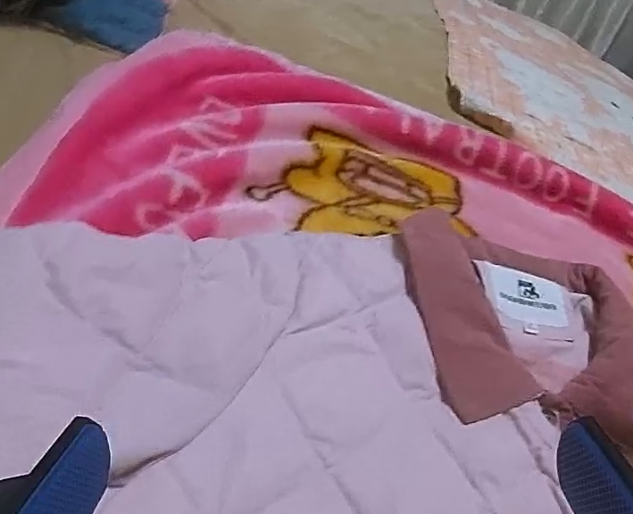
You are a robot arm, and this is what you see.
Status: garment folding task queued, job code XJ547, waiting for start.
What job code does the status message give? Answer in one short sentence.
The job code is XJ547.
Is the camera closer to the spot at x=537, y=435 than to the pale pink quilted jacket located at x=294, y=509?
No.
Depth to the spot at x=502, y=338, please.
36.5 cm.
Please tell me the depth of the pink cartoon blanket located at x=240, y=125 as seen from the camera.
48.4 cm.
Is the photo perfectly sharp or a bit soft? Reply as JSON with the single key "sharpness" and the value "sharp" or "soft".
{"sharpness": "soft"}
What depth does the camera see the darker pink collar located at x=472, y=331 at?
36.0 cm.
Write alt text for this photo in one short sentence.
A gripper with blue and black fingers hovers over a pale pink quilted garment lying beside a bright pink patterned blanket.
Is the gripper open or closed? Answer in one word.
Open
